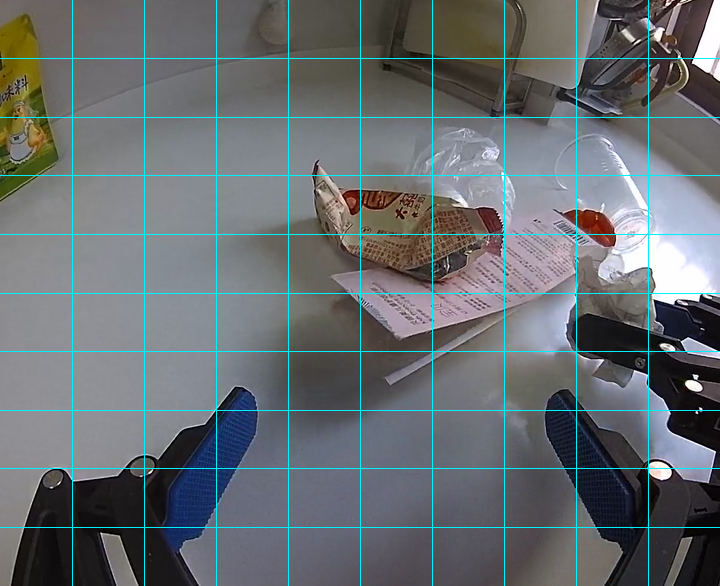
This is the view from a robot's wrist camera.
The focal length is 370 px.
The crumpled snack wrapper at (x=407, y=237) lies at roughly 7.0 in from the camera.
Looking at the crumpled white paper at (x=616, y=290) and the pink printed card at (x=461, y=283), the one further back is the pink printed card.
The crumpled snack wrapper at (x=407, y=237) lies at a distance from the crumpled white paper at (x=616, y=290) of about 4.1 in.
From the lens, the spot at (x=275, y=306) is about 7.1 in away.
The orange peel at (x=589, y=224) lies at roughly 8.8 in from the camera.
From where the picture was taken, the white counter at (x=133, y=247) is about 7.8 in away.
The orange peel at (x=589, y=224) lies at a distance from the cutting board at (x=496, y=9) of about 12.7 in.
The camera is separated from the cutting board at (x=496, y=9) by 13.0 in.
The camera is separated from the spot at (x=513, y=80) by 15.0 in.
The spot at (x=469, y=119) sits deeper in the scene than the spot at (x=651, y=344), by 11.0 in.
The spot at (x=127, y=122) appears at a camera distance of 12.3 in.
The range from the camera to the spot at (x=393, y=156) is 11.8 in.
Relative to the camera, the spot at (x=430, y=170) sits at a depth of 8.5 in.
